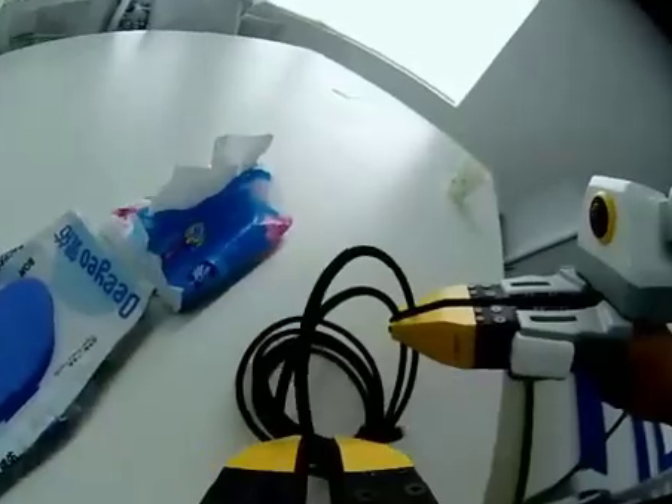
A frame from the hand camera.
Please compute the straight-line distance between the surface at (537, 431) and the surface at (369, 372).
Looks like 1.688 m.
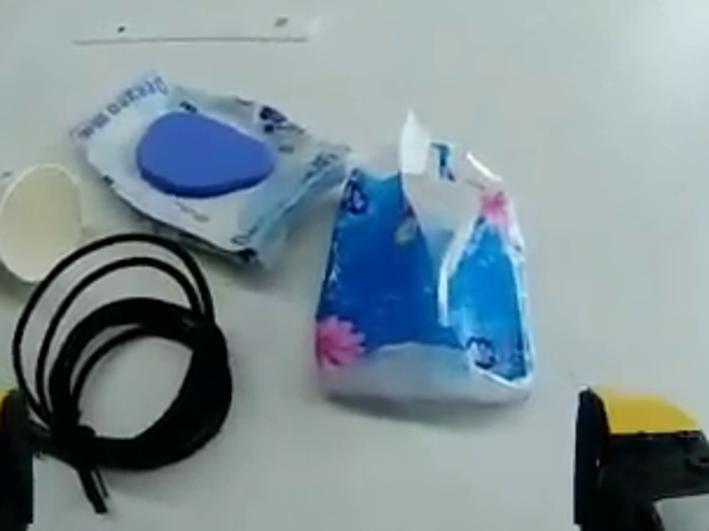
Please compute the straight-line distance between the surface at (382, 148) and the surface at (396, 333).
Looks like 0.173 m.
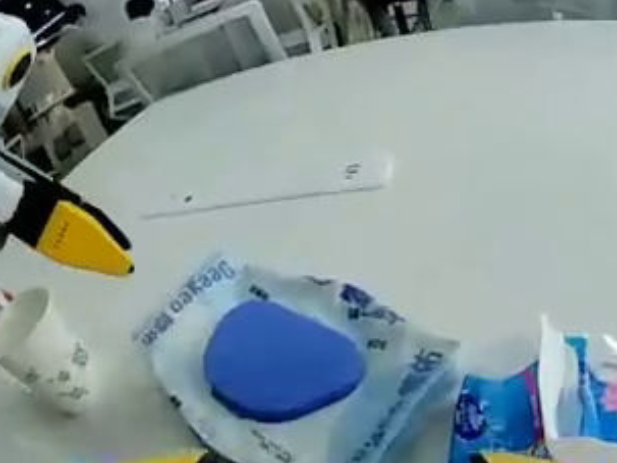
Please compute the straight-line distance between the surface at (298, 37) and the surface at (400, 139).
Looks like 2.024 m.
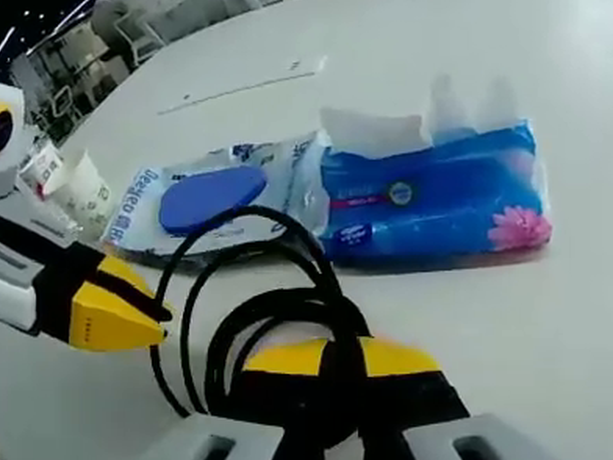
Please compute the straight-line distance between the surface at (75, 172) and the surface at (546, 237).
Looks like 0.401 m.
